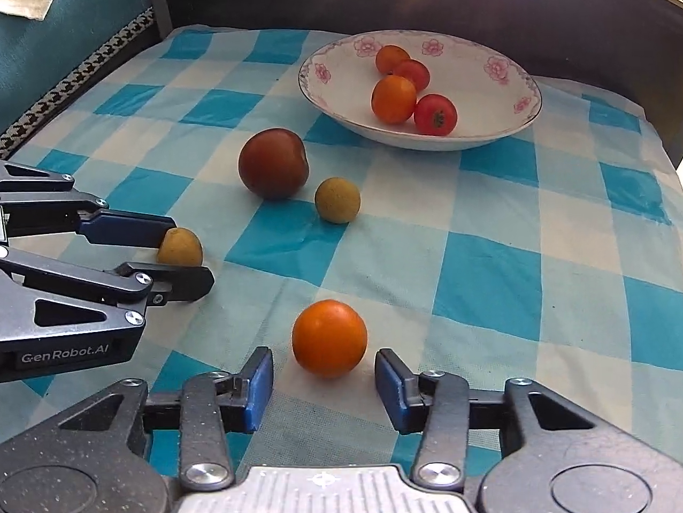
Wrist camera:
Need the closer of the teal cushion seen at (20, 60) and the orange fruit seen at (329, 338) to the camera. In this photo, of the teal cushion seen at (20, 60) and the orange fruit seen at (329, 338), the one closer to the camera is the orange fruit.
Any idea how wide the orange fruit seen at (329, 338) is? The true width of the orange fruit seen at (329, 338) is 2.7 cm.
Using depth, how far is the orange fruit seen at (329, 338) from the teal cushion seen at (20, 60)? The orange fruit seen at (329, 338) and the teal cushion seen at (20, 60) sit about 38.5 cm from each other.
